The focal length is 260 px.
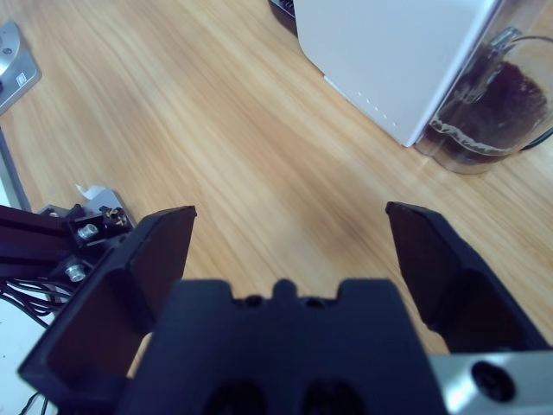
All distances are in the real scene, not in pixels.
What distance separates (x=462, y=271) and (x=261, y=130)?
0.256 metres

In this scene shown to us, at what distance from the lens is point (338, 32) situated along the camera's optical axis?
21.9cm

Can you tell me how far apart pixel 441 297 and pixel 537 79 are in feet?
0.467

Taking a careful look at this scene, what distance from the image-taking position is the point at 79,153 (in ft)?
1.057

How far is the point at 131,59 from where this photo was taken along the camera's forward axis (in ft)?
1.132

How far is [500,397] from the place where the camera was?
0.146 ft

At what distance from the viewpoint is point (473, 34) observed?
0.132 m

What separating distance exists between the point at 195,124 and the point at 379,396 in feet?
1.056

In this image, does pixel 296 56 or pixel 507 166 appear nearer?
pixel 507 166

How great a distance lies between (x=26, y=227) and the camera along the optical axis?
0.681 ft

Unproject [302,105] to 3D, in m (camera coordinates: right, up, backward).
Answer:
(0.021, 0.127, -0.286)

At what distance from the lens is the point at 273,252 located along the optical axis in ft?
0.834

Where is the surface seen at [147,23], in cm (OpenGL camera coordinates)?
(-19.2, 27.6, -35.6)

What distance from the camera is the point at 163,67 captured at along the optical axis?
0.332m

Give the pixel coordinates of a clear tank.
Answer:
(492, 98)

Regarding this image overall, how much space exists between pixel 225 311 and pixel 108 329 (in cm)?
4.2

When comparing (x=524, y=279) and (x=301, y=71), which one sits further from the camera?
(x=301, y=71)

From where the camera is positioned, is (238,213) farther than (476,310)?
Yes
